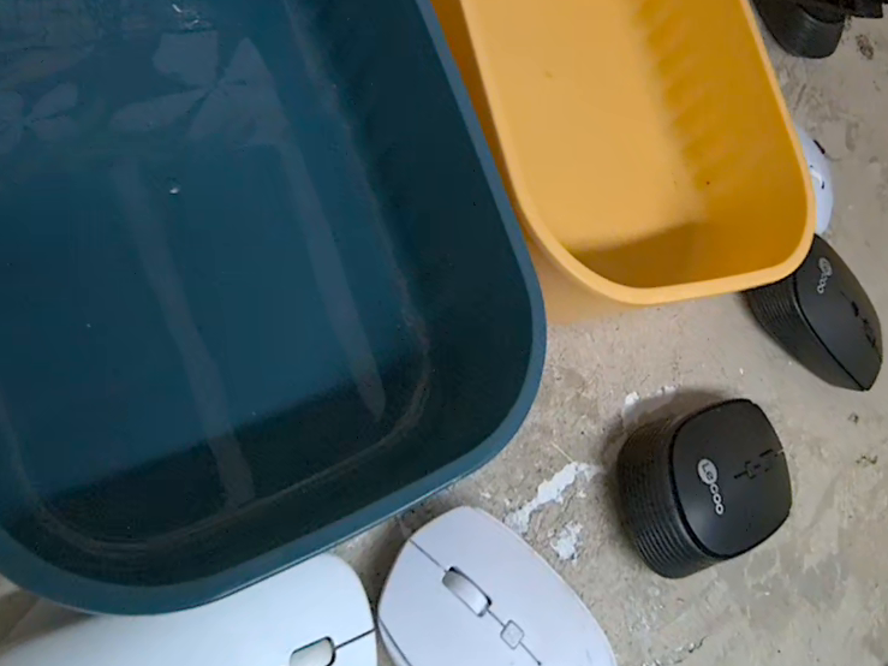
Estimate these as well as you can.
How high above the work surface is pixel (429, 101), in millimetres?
58

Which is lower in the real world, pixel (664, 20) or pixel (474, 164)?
pixel (664, 20)

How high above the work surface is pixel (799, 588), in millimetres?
0

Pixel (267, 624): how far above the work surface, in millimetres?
27

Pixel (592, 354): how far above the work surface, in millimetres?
0

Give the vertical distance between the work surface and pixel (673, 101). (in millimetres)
16

